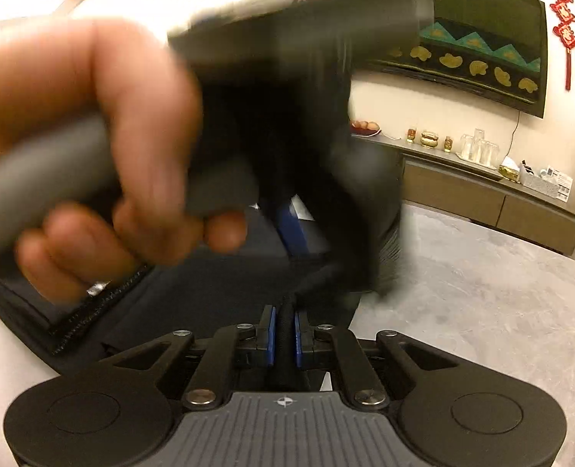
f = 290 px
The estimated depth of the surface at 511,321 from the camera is 9.0 inches.
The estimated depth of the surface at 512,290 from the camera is 10.9 inches.
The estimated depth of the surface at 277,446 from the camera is 1.7 inches.
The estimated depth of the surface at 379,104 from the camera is 60.7 inches.
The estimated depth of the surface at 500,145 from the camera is 50.8 inches.
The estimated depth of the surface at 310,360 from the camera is 3.5 inches.
